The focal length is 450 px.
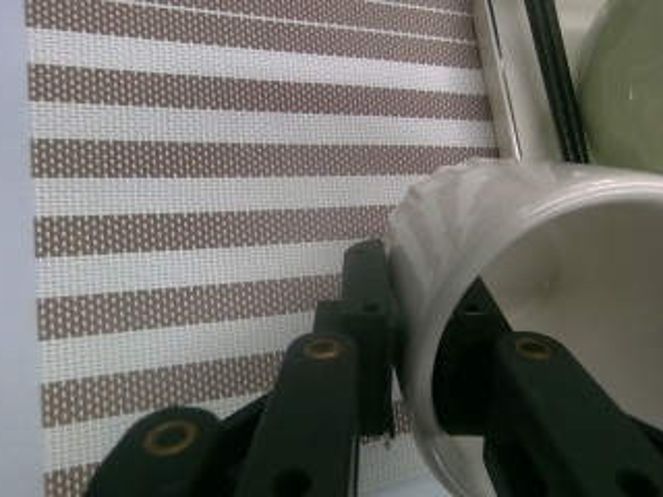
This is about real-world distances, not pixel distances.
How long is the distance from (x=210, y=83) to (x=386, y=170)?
66mm

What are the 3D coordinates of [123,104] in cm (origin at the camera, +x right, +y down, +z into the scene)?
(-6.3, -4.4, 14.0)

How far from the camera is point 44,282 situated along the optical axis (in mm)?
128

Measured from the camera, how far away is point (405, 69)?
0.563 feet

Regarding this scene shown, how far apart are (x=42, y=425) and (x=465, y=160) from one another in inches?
6.33

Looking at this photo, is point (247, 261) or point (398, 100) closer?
point (247, 261)

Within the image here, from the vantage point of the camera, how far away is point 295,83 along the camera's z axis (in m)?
0.157

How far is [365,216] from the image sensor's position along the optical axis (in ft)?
0.520

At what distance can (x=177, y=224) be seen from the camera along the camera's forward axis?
14.0cm

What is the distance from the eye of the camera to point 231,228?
144 mm

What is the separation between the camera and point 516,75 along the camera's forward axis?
0.185m

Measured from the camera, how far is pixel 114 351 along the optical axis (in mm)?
130

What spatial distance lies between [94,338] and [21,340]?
17 millimetres

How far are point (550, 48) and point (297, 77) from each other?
97mm

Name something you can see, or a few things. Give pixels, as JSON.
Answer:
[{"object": "cup", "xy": [635, 288]}]

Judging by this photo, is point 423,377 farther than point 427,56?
No

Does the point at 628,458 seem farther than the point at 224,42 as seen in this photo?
No

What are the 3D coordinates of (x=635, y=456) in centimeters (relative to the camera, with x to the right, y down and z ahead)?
(3.5, 2.4, 4.9)
